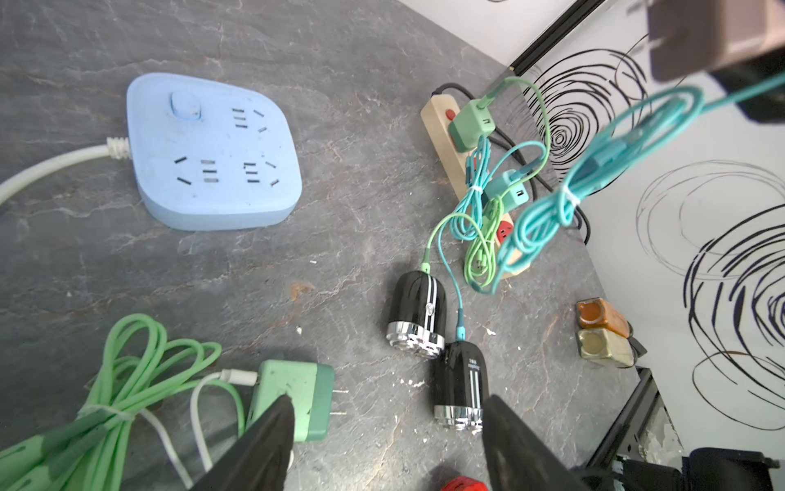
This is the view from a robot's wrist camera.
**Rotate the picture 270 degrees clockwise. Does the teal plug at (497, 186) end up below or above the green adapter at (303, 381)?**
above

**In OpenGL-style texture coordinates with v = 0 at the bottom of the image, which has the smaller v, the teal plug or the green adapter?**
the green adapter

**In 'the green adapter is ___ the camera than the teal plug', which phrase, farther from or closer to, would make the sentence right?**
closer to

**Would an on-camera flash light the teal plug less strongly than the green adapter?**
yes

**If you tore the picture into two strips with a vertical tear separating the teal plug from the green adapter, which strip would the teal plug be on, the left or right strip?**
right

